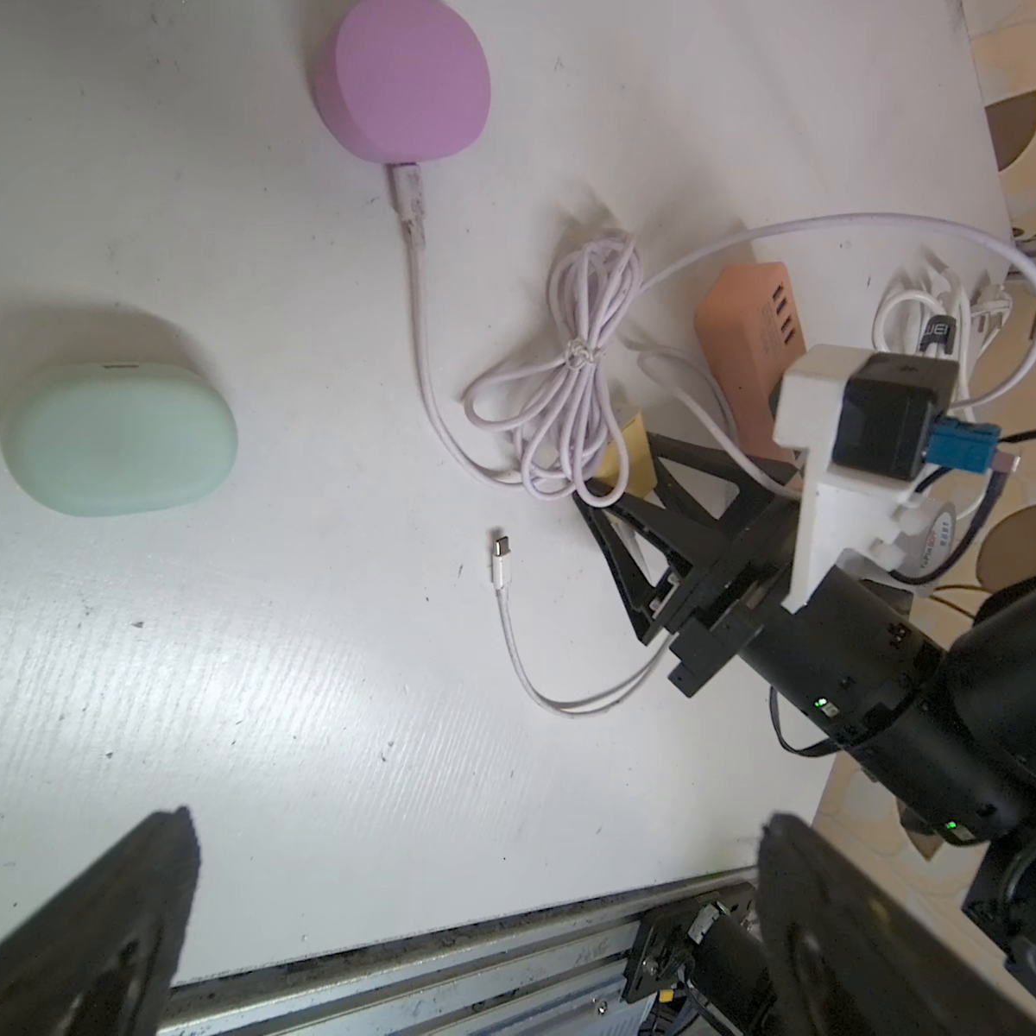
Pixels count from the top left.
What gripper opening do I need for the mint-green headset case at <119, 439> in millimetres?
~39 mm
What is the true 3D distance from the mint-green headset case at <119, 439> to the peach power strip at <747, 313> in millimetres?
~305 mm
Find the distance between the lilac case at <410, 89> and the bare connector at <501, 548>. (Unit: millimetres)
~177 mm
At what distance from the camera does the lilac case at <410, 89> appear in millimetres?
~187 mm
